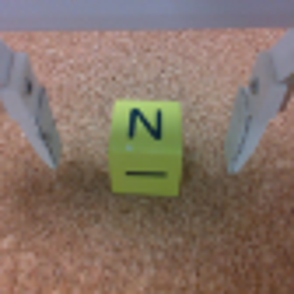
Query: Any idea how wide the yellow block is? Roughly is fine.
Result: Just about 3 centimeters.
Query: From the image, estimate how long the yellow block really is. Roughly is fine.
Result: Roughly 5 centimeters at its longest.
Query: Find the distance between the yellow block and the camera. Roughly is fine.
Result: The depth is 17 centimeters.
